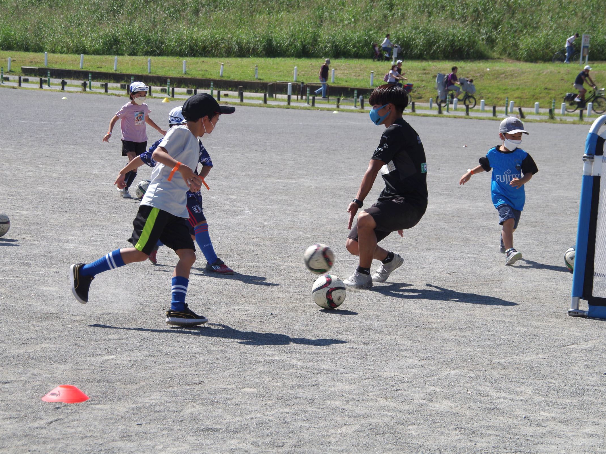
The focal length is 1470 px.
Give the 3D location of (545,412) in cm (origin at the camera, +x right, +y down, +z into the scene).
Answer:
(141, 108, 853)

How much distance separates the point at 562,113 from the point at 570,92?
9.40 meters

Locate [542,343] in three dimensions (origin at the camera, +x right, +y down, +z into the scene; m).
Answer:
(1.83, 0.89, 11.26)

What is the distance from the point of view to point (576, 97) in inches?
2743

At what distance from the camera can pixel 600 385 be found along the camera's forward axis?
9.49 m

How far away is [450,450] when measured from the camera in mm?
7441

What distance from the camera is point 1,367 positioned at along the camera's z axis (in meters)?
9.27

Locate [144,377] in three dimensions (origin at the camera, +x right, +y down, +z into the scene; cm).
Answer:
(-98, 93, 910)

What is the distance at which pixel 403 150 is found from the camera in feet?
46.1

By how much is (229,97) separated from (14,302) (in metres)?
59.4

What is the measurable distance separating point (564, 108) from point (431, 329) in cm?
5661

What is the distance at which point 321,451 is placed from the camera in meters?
7.32

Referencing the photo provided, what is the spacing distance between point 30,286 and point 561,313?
4.80 meters

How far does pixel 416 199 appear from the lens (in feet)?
47.0

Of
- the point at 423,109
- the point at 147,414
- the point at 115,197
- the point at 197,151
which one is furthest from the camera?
the point at 423,109

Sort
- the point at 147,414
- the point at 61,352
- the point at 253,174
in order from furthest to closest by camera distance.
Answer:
the point at 253,174
the point at 61,352
the point at 147,414

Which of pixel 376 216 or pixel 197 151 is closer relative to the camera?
pixel 197 151

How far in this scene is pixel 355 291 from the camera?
1440cm

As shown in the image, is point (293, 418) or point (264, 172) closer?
point (293, 418)

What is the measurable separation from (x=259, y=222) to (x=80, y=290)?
8966 mm

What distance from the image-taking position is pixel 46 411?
798cm

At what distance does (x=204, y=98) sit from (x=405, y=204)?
10.3ft

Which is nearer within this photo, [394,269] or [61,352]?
[61,352]
